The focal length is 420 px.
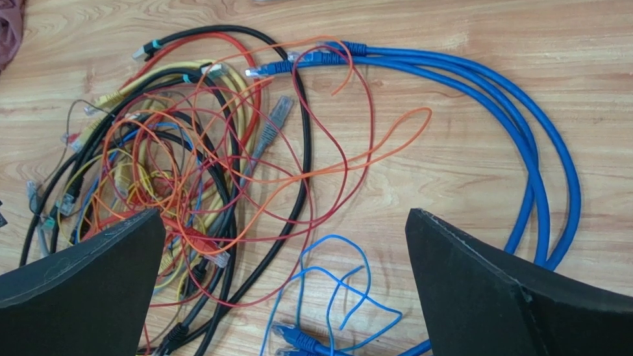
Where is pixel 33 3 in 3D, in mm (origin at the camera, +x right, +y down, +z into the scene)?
(-429, -264, 592)

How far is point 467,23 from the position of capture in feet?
1.070

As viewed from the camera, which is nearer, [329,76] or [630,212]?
[630,212]

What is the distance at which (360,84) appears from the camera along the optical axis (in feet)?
1.146

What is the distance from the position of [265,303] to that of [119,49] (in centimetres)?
35.7

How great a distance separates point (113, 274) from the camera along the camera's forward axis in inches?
4.10

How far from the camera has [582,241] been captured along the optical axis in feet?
0.876

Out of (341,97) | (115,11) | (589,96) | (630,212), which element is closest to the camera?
(630,212)

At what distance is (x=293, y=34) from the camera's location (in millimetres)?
389

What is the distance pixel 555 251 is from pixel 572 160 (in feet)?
0.201

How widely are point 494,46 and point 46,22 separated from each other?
59.1 centimetres

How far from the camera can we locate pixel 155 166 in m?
0.413

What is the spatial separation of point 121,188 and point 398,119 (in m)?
0.273

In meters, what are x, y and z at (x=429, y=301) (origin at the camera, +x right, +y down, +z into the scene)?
(0.033, 0.037, 0.129)

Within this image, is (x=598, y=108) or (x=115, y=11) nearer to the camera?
(x=598, y=108)

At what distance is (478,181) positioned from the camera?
0.298 metres

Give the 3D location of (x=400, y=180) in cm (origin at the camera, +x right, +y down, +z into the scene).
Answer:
(6.2, 0.1, 31.9)

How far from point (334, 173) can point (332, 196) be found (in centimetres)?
1.9

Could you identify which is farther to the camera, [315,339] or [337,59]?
[337,59]

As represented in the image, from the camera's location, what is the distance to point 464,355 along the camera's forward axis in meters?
0.104

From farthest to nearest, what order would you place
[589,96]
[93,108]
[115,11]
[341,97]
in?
[115,11]
[93,108]
[341,97]
[589,96]

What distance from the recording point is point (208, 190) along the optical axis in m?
0.377

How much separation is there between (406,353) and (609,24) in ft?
0.836
